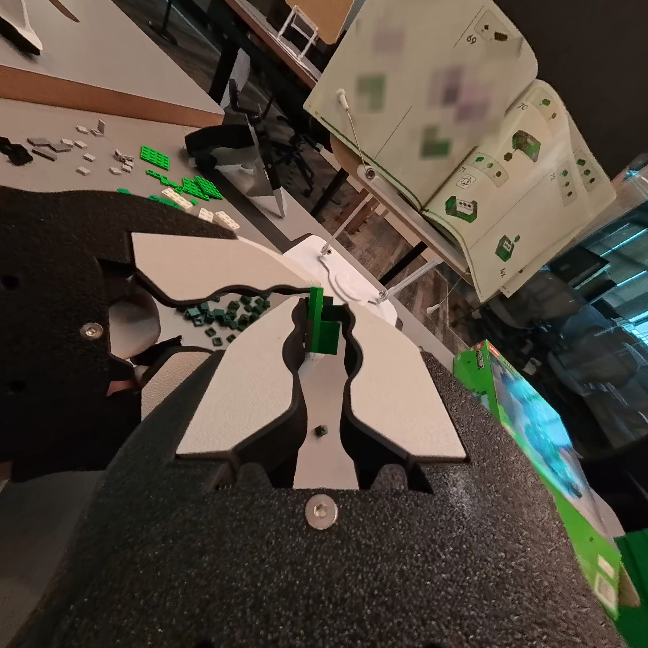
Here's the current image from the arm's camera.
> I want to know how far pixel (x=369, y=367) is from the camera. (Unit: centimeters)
about 9 cm
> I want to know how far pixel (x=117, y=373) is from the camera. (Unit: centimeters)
about 10 cm
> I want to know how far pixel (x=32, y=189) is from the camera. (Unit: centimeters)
about 24 cm
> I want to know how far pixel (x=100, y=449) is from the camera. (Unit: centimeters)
about 9 cm
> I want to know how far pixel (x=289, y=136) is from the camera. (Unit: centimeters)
about 320 cm
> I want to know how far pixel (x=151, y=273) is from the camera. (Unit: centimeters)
about 10 cm
